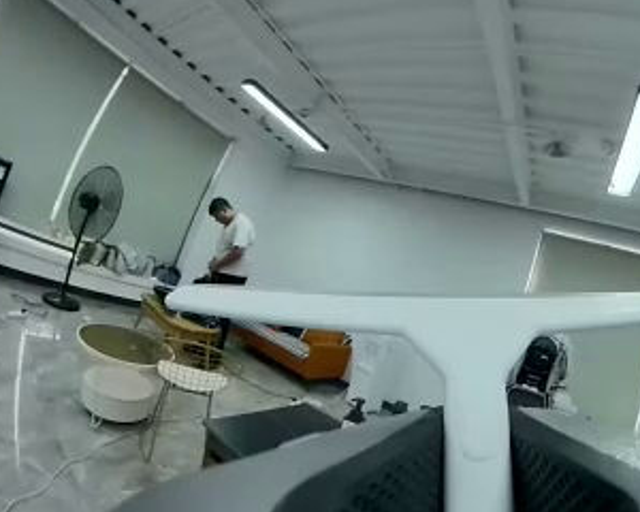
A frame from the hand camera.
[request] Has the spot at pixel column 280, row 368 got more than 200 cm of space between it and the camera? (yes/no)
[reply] Yes.
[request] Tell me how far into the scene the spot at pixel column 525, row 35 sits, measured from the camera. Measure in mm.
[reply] 1310 mm.
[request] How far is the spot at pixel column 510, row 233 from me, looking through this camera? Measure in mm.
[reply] 3079 mm.
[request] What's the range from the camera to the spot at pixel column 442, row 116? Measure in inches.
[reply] 98.3 in.
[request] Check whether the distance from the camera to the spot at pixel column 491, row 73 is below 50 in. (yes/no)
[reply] No.
